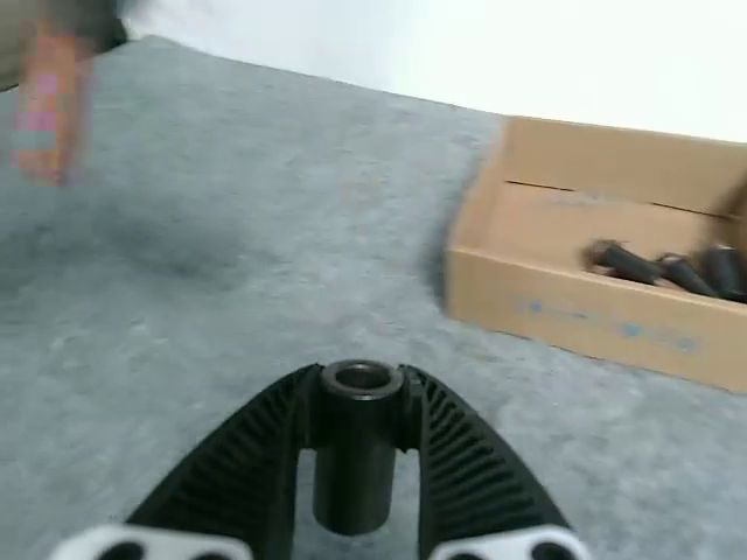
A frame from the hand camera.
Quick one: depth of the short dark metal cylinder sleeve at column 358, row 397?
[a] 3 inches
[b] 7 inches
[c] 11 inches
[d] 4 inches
[d] 4 inches
